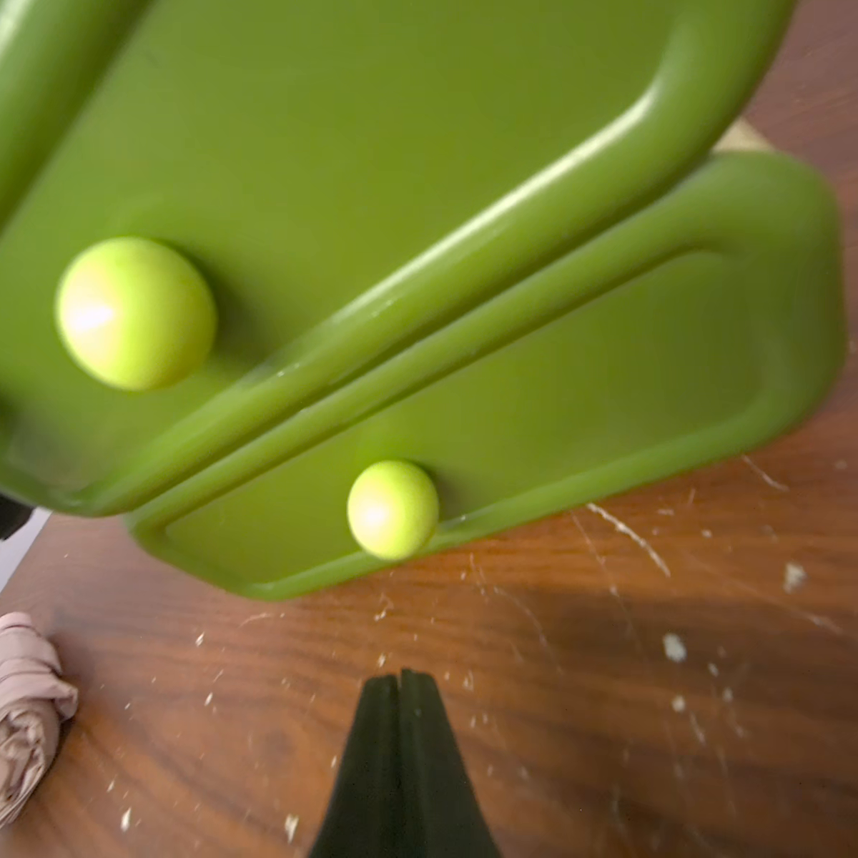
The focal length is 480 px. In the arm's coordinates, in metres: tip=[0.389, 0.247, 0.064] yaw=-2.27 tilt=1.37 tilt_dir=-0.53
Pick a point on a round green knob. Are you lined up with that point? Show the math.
Round green knob: at (134, 302)
Spot straight below the gripper: (481, 763)
Error right in the image ≈ 0.013 m (measured parallel to the ground, though from here the point appears left of the landing spot)
Error up in the image ≈ 0.030 m
Image right, in the arm's axes = (cos(yaw), sin(yaw)) = (cos(-2.27), sin(-2.27)) = (-0.644, -0.765)
Image up, in the arm's axes = (-sin(yaw), cos(yaw)) = (0.765, -0.644)
Move = error right * image right + error up * image up = 0.013 * (-0.644, -0.765) + 0.030 * (0.765, -0.644) = (0.015, -0.029) m
Goal = tip + move = (0.389, 0.247) + (0.015, -0.029) = (0.404, 0.218) m
Distance to move = sqrt(0.015^2 + (-0.029)^2) = 0.033 m
Lined up (within 0.02 m)? 0.033 >= 0.02, so no
